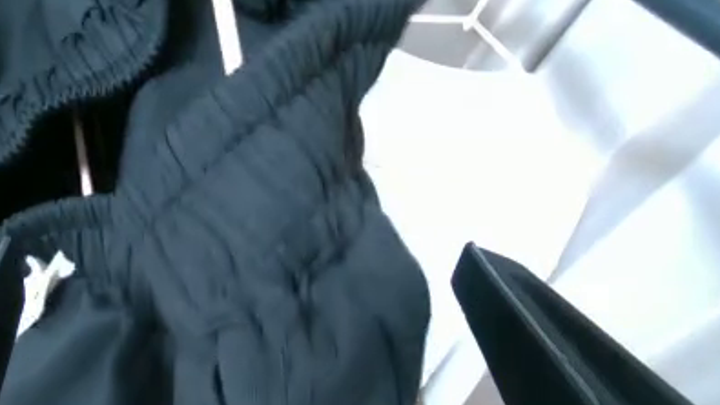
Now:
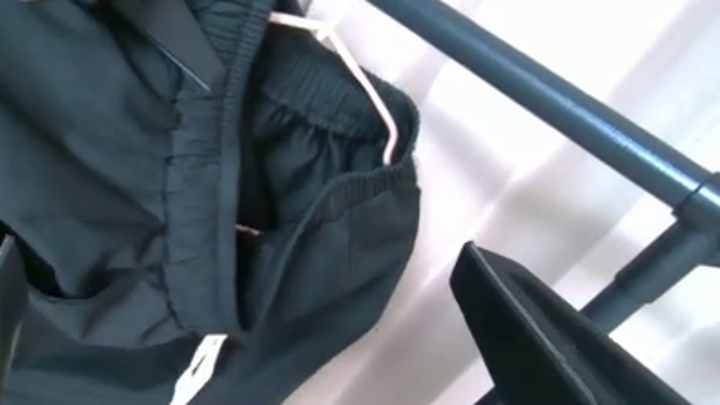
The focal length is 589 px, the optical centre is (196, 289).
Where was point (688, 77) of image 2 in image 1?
out of view
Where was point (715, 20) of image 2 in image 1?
out of view
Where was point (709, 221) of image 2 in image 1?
out of view
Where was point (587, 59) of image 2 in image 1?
out of view
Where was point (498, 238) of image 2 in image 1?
out of view
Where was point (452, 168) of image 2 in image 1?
[706, 238]
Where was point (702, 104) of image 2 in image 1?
out of view
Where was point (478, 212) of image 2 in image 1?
out of view
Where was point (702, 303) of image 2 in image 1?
out of view
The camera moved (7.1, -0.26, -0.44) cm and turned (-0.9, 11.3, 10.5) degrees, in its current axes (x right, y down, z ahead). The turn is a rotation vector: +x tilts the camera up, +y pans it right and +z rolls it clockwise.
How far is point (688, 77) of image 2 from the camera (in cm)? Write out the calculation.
In image 1: out of view, so can't triangulate
Depth by eye ≈ 45.4 cm
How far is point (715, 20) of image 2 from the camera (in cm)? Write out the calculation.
In image 1: out of view, so can't triangulate
Depth by eye ≈ 43.6 cm
